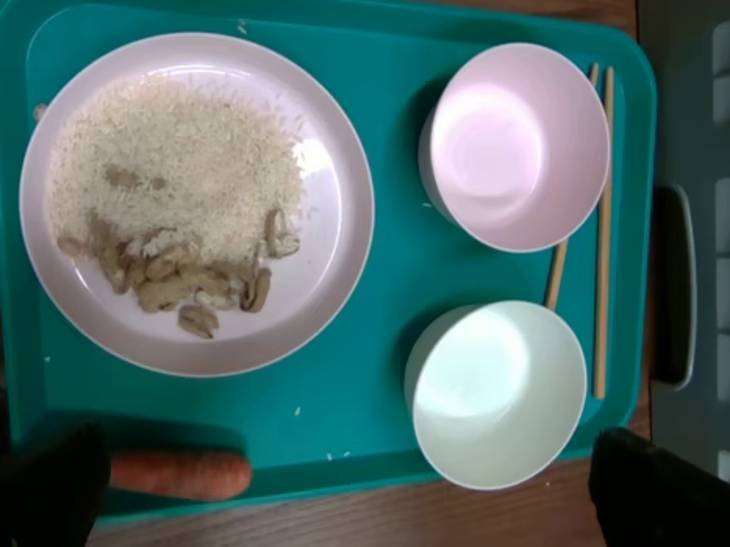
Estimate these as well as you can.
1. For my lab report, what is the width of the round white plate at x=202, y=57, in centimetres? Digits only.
18.5
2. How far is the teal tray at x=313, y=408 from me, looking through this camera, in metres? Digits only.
0.323
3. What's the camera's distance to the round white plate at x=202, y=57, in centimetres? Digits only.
27.3
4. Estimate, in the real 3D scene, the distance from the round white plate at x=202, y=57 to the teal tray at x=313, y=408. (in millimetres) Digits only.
217
